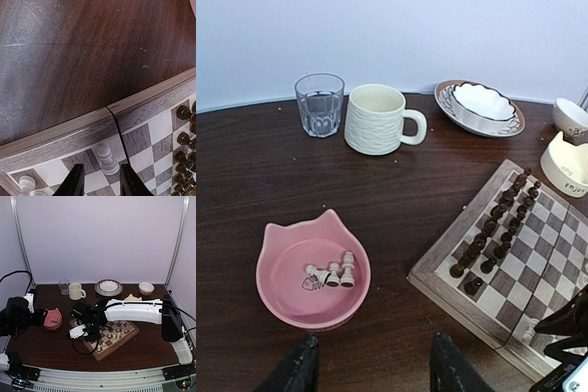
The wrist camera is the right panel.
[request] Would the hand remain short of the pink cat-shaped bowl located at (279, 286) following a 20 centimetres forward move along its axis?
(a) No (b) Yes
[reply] a
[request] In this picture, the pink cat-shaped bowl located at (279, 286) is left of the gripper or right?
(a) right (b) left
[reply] b
